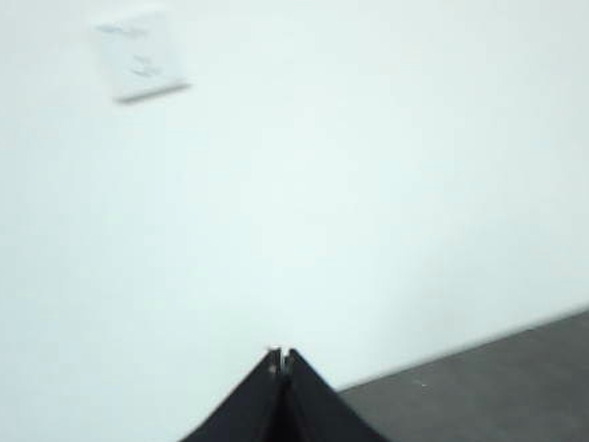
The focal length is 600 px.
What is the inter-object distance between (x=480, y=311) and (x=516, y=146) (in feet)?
0.807

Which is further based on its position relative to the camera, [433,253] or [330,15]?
[433,253]

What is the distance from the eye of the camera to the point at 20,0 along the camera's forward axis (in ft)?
2.208

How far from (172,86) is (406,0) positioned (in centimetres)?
30.9

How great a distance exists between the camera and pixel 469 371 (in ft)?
2.779

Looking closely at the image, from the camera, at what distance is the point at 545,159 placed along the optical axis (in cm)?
87.3

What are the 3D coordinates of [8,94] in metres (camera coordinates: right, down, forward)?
(-0.324, -0.144, 0.692)

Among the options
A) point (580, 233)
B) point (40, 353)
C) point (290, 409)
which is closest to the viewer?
point (290, 409)

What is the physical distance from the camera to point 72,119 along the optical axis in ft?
2.344

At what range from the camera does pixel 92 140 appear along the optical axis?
725mm

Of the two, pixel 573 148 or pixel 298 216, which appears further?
pixel 573 148

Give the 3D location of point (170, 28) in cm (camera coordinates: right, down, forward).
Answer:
(-14.5, -22.4, 71.7)

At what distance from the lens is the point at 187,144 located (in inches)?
29.60

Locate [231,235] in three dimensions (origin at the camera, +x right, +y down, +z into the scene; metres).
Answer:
(-0.082, 0.019, 0.792)

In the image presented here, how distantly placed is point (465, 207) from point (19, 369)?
0.636 metres

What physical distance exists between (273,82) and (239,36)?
0.066 meters

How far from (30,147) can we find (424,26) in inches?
19.92

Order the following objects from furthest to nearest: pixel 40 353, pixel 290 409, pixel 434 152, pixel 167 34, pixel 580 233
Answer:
1. pixel 580 233
2. pixel 434 152
3. pixel 40 353
4. pixel 167 34
5. pixel 290 409

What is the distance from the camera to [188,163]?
758 millimetres

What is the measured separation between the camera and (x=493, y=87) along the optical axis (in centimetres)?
82.9

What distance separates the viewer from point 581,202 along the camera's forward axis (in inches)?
35.58

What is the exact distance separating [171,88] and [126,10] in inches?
3.86

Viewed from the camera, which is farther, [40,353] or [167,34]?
[40,353]
